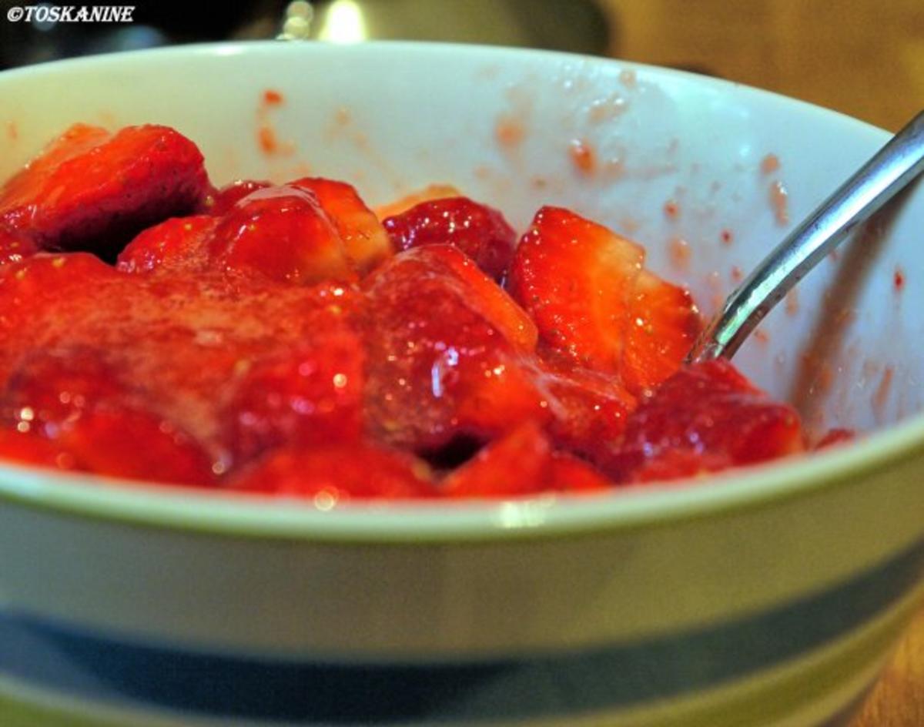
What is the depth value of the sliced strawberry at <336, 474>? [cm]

25.3 cm

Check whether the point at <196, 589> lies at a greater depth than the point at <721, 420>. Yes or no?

No

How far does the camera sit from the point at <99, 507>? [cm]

22.3 cm

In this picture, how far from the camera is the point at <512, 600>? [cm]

23.4 cm

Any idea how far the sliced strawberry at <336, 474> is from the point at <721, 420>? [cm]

8.3 cm

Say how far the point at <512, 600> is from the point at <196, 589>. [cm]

4.2 cm

